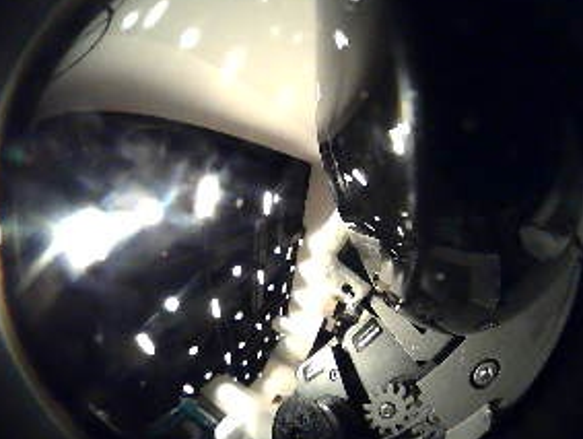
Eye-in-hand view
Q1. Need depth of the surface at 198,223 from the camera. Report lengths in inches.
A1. approx. 110.3 inches

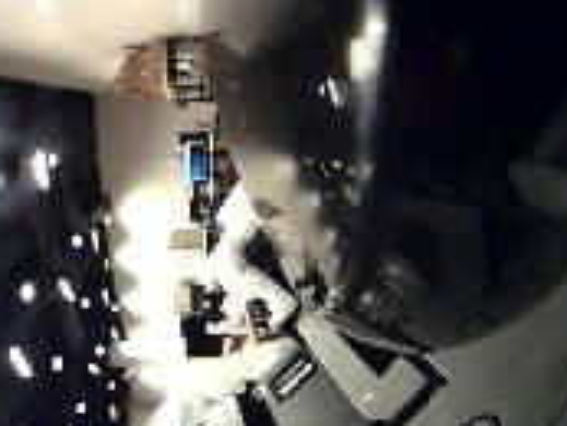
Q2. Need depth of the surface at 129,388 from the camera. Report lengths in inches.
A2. approx. 215.1 inches

